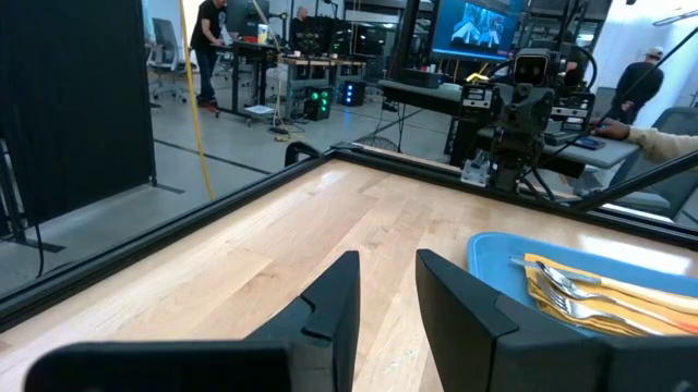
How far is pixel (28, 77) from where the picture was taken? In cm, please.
167.8 cm
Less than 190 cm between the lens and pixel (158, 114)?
no
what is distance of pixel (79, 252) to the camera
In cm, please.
165.8 cm
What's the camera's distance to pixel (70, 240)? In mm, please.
1742 mm
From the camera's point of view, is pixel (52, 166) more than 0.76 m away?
yes
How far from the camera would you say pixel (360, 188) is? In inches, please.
25.9 in
